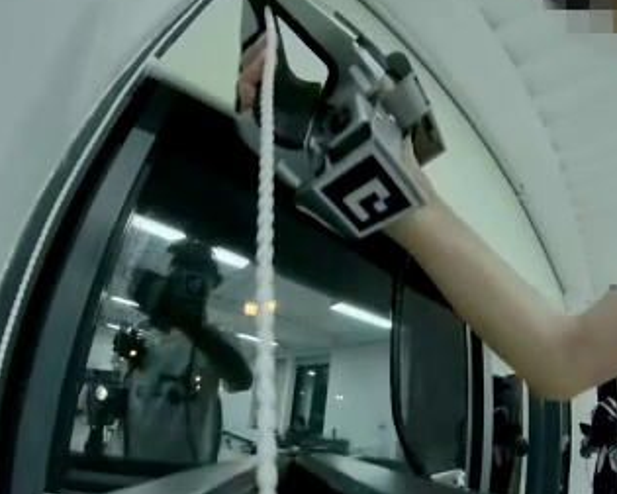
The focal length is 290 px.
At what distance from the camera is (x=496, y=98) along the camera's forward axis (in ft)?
3.75

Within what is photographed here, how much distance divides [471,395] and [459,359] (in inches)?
3.48

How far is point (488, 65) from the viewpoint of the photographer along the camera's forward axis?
1.04 m

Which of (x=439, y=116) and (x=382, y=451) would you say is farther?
(x=439, y=116)

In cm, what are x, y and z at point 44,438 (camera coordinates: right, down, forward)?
(-19.7, 13.0, 13.9)

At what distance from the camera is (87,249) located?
215mm

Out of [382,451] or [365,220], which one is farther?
[382,451]

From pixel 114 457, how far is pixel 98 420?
1.47 inches

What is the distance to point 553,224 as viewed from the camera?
5.687ft

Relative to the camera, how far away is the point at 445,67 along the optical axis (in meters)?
1.07

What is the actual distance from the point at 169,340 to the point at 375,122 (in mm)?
254

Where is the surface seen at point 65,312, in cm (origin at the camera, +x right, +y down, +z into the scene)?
(-19.1, 4.3, 18.7)

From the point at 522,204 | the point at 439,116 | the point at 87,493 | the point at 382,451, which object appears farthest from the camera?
the point at 522,204

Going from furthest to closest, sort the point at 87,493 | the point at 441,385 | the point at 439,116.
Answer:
the point at 439,116
the point at 441,385
the point at 87,493

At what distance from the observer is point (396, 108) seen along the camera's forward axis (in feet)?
0.63

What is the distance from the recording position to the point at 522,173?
1438mm

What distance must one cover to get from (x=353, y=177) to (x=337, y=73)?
8.1cm

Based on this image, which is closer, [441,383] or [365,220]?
[365,220]

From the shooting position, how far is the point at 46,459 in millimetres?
133

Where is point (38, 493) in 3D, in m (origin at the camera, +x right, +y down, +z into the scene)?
(-0.199, 0.167, 0.116)

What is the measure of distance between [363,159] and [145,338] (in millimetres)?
240

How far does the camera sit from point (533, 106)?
1136mm

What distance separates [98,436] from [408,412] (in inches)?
18.42
